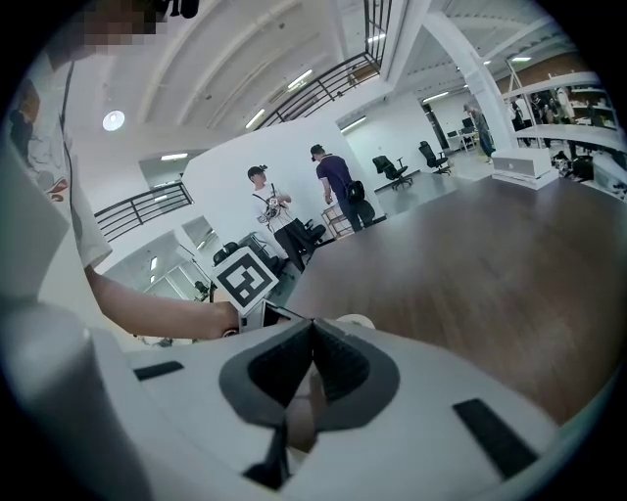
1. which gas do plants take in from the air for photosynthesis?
carbon dioxide
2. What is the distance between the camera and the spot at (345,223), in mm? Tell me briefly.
Maybe 2742 millimetres.
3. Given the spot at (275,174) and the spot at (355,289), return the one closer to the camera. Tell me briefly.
Looks like the spot at (355,289).
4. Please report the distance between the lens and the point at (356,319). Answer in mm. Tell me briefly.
About 270 millimetres from the camera.
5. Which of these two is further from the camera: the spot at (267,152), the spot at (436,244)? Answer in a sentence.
The farther one is the spot at (267,152).
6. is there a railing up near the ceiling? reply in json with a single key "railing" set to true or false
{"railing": true}
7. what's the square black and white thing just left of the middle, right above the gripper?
a printed square marker
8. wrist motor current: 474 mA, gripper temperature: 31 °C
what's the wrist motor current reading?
474 mA
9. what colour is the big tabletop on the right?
brown
